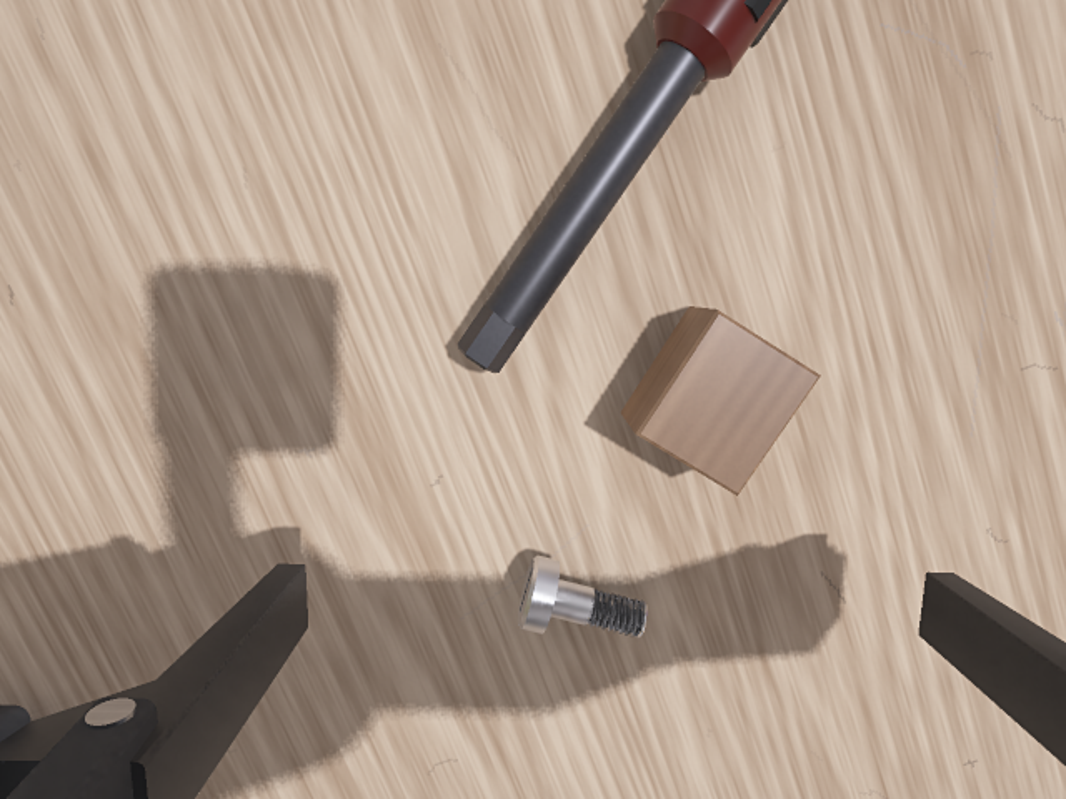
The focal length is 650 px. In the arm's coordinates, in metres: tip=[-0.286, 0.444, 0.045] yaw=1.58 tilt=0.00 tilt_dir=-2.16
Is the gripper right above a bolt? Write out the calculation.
Bolt: pixel (575, 603)
Going straight down, the gripper lands at: (599, 540)
Offset right in the image ≈ -0.006 m
Offset up in the image ≈ -0.010 m
Image right, in the arm's axes = (cos(yaw), sin(yaw)) = (cos(1.58), sin(1.58)) = (-0.009, 1.000)
Image up, in the arm's axes = (-sin(yaw), cos(yaw)) = (-1.000, -0.009)
Move = offset right × image right + offset up × image up = -0.006 × (-0.009, 1.000) + (-0.010) × (-1.000, -0.009) = (0.010, -0.006) m
New position = tip + move = (-0.286, 0.444) + (0.010, -0.006) = (-0.276, 0.438) m
Length of the move = √(0.010² + (-0.006)²) = 0.012 m
Lined up (within 0.02 m)? 0.012 < 0.02, so yes
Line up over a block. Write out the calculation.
Block: pixel (718, 397)
Going straight down, the gripper lands at: (599, 540)
Offset right in the image ≈ 0.017 m
Offset up in the image ≈ 0.036 m
Image right, in the arm's axes = (cos(yaw), sin(yaw)) = (cos(1.58), sin(1.58)) = (-0.009, 1.000)
Image up, in the arm's axes = (-sin(yaw), cos(yaw)) = (-1.000, -0.009)
Move = offset right × image right + offset up × image up = 0.017 × (-0.009, 1.000) + 0.036 × (-1.000, -0.009) = (-0.036, 0.017) m
New position = tip + move = (-0.286, 0.444) + (-0.036, 0.017) = (-0.322, 0.461) m
Length of the move = √((-0.036)² + 0.017²) = 0.040 m
Already lined up (within 0.02 m)? 0.040 ≥ 0.02, so no
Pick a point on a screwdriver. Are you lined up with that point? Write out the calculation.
Screwdriver: pixel (615, 158)
Going straight down, the gripper lands at: (599, 540)
Offset right in the image ≈ -0.001 m
Offset up in the image ≈ 0.077 m
Image right, in the arm's axes = (cos(yaw), sin(yaw)) = (cos(1.58), sin(1.58)) = (-0.009, 1.000)
Image up, in the arm's axes = (-sin(yaw), cos(yaw)) = (-1.000, -0.009)
Move = offset right × image right + offset up × image up = -0.001 × (-0.009, 1.000) + 0.077 × (-1.000, -0.009) = (-0.077, -0.002) m
New position = tip + move = (-0.286, 0.444) + (-0.077, -0.002) = (-0.363, 0.442) m
Length of the move = √((-0.077)² + (-0.002)²) = 0.077 m
Lined up (within 0.02 m)? 0.077 ≥ 0.02, so no
